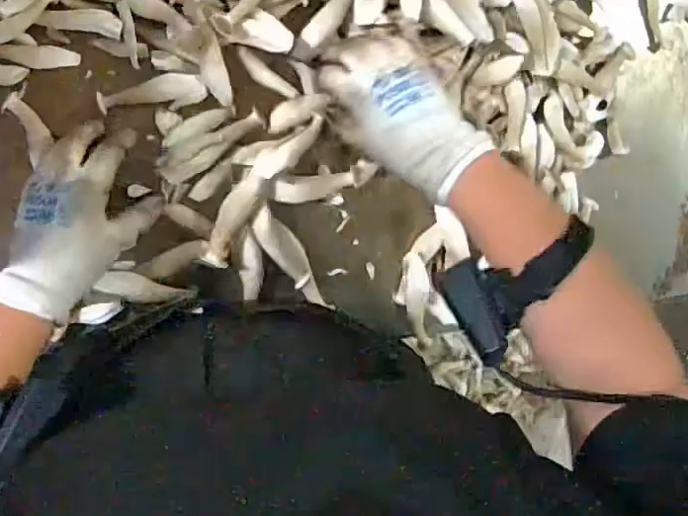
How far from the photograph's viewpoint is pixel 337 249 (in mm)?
569

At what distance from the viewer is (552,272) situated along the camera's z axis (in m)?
0.396

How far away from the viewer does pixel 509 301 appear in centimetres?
40.1

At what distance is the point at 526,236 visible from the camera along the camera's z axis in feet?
1.344

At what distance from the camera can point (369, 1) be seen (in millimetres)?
488
